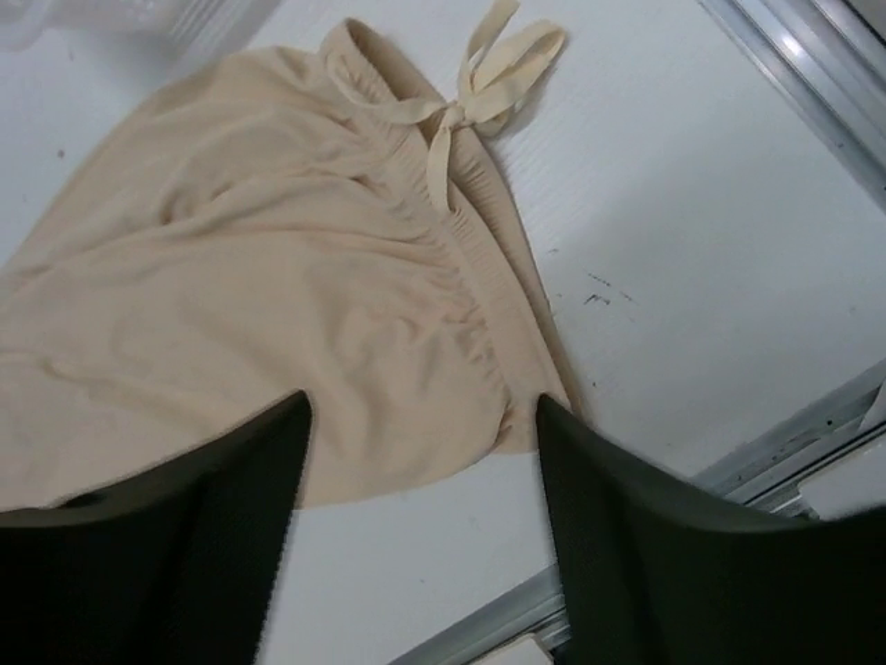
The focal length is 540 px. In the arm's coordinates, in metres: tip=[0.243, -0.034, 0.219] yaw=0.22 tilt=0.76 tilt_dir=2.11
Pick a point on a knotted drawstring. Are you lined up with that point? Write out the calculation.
Knotted drawstring: at (496, 72)
Where the gripper would land if it went straight down: (528, 311)
Error right in the image ≈ -0.025 m
Error up in the image ≈ 0.145 m
Image right, in the arm's axes = (cos(yaw), sin(yaw)) = (cos(0.22), sin(0.22)) = (0.976, 0.218)
Image up, in the arm's axes = (-sin(yaw), cos(yaw)) = (-0.218, 0.976)
Move = error right × image right + error up × image up = -0.025 × (0.976, 0.218) + 0.145 × (-0.218, 0.976) = (-0.056, 0.136) m
Target = tip + move = (0.243, -0.034) + (-0.056, 0.136) = (0.187, 0.102) m
Distance to move = √((-0.056)² + 0.136²) = 0.147 m
Lined up (within 0.02 m)? 0.147 ≥ 0.02, so no
